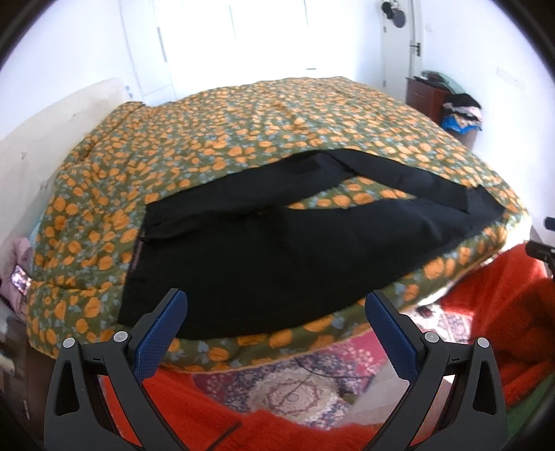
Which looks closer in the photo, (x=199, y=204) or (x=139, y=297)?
(x=139, y=297)

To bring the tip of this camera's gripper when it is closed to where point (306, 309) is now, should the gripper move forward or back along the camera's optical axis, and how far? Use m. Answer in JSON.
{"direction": "forward", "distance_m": 0.166}

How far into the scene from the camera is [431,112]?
1373 mm

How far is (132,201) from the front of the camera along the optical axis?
1.840ft

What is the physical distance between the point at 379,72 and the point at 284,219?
3.256 metres

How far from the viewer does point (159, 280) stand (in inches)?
13.79

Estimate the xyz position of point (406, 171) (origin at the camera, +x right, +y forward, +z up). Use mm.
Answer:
(337, 457, 149)

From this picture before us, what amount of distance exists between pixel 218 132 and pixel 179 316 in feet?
2.825

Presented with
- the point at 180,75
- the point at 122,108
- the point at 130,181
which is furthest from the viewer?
the point at 180,75

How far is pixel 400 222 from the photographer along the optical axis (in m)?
0.361

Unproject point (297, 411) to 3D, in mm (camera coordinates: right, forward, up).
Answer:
(76, 509, -592)

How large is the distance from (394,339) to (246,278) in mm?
287

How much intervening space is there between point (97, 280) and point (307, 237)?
1.586 feet

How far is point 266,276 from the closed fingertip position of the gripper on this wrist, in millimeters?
213

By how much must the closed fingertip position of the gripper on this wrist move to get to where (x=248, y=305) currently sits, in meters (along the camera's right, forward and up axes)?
(-0.039, 0.182, -0.082)

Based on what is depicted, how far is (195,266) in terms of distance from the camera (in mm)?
366

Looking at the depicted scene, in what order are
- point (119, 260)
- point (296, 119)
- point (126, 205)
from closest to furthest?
point (119, 260)
point (126, 205)
point (296, 119)

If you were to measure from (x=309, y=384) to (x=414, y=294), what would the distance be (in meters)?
0.518

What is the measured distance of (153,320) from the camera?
78mm

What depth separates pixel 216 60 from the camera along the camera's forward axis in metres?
1.706

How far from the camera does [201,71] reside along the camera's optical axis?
1.761 m

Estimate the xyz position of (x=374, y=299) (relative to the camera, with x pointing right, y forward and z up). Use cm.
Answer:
(5.2, 9.9, -3.6)

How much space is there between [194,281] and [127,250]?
233 millimetres

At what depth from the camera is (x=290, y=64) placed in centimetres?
187.9

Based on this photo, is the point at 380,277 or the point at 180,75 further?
the point at 180,75

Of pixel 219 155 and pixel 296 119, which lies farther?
pixel 296 119

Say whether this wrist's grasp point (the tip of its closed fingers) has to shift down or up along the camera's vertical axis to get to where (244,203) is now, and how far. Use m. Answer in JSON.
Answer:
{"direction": "up", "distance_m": 0.091}
